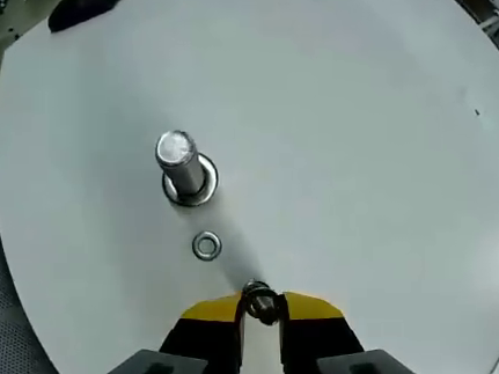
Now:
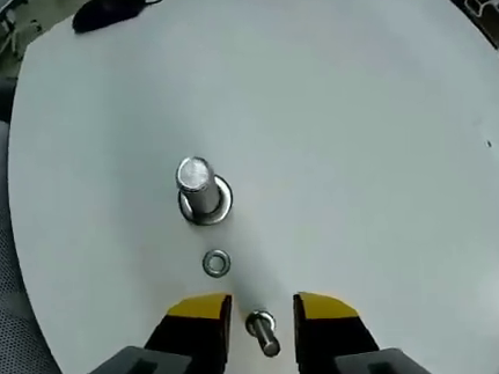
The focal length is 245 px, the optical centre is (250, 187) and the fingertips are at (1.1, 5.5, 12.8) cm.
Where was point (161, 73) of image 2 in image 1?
[138, 60]
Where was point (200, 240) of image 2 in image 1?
[188, 222]
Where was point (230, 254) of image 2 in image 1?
[220, 235]
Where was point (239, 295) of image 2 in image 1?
[233, 278]
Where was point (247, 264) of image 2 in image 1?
[238, 245]
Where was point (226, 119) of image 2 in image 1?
[205, 101]
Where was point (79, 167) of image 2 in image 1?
[61, 163]
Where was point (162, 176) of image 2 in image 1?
[144, 161]
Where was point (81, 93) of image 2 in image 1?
[60, 89]
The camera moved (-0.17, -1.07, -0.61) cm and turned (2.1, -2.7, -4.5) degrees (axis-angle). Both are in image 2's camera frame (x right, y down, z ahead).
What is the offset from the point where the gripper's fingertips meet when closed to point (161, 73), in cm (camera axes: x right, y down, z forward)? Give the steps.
Same point in image 1: (138, 60)
Lens distortion: too large to triangulate
Estimated depth: about 21.8 cm
Right of the camera: about -9.0 cm
Down from the camera: about -11.6 cm
From the fingertips = (right, down, depth) - fingertips = (-9.0, -11.6, 21.8) - (1.1, 5.5, 12.8) = (-10.1, -17.1, 9.0) cm
Is that point where the fingertips would close? no
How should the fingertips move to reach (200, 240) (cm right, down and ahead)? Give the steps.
Same point in image 1: (188, 222)
Lens distortion: small
With the camera's turn undone = (188, 222) rotated by (-2.1, 2.7, 4.5) degrees = (197, 226)
Parallax in y = 226 - 240 = -14 px
Pixels from centre = 226 - 187 = 39 px
Depth = (focal length * move down - pixels from centre * move ahead) / parallax = (245 * (-1.07) - 39 * (-0.61)) / (-14) = (-262.15 - (-23.79)) / (-14) = -238.36 / (-14) = 17.0 cm
Right of the camera = (x - centre x) * depth / focal length = (200 - 250) * 17.0 / 245 = -3.5 cm
Down from the camera = (y - centre y) * depth / focal length = (240 - 187) * 17.0 / 245 = 3.7 cm
From the fingertips = (right, down, depth) - fingertips = (-3.5, 3.7, 17.0) - (1.1, 5.5, 12.8) = (-4.6, -1.8, 4.2) cm
Is that point where the fingertips would close? no
